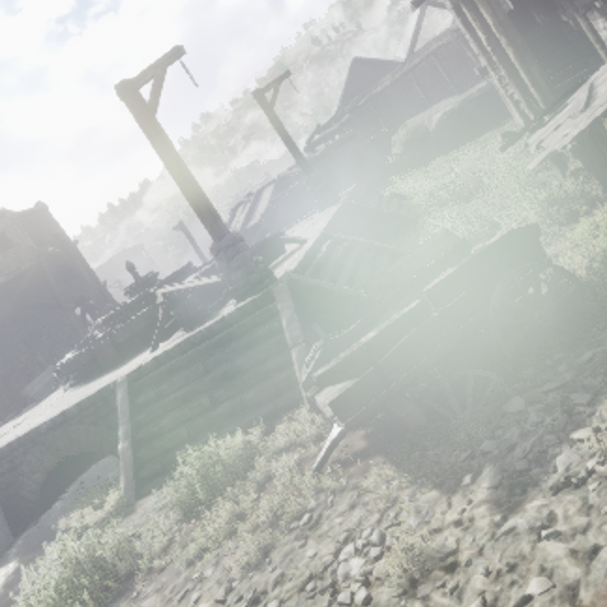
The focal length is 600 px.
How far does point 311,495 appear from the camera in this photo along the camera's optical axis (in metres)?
7.02

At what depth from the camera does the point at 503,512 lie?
5.10 meters

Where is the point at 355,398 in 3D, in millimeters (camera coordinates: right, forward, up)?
(491, 6628, -907)

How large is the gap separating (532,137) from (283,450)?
6950mm

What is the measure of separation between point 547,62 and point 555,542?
1593 cm

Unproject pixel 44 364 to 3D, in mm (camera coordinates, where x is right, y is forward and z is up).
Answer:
(-13126, 30076, -2875)

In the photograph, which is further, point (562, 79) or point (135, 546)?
point (562, 79)

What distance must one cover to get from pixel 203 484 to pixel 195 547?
1292 millimetres

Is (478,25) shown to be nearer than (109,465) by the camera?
No

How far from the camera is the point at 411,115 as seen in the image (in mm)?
40131

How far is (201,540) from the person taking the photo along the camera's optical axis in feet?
24.2

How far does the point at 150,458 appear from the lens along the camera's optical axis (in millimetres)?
10664

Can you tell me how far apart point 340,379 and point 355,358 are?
260mm

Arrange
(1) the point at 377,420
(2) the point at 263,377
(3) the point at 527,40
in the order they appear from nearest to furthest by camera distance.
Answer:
(1) the point at 377,420
(2) the point at 263,377
(3) the point at 527,40

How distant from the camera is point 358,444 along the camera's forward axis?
746 centimetres

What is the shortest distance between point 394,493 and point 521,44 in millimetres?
10779

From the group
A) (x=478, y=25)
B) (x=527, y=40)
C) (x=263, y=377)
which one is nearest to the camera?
(x=263, y=377)

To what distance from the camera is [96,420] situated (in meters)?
11.9

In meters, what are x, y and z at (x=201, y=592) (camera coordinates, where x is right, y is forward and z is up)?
(-1.08, 6.61, -2.80)

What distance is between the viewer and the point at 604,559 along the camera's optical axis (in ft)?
13.9

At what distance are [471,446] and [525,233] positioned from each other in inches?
95.0

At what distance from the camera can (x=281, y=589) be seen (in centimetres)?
589
